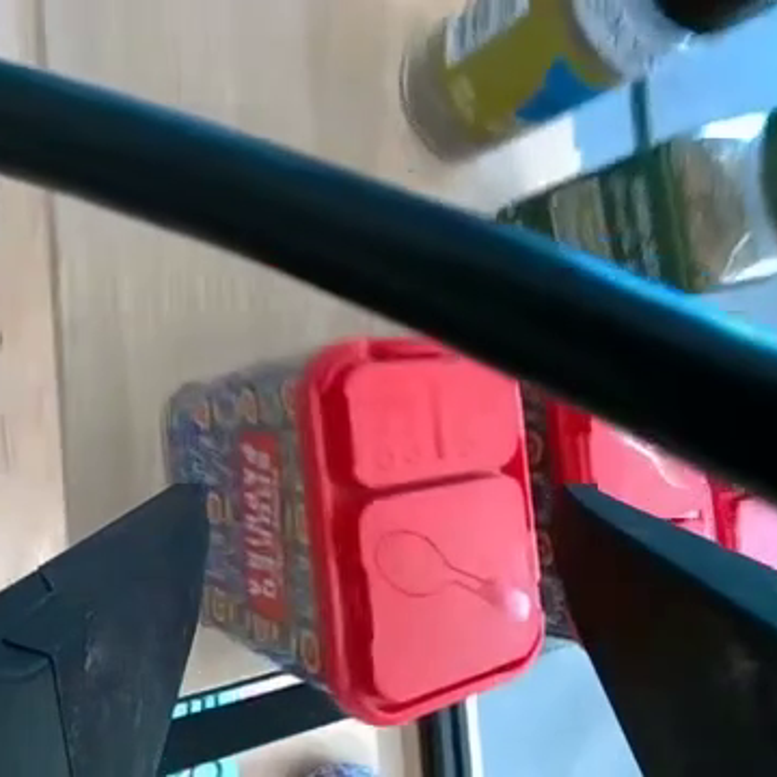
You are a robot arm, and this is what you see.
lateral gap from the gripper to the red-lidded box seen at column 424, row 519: 0.8 centimetres right
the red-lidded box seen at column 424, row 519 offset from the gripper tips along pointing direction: 0.8 centimetres
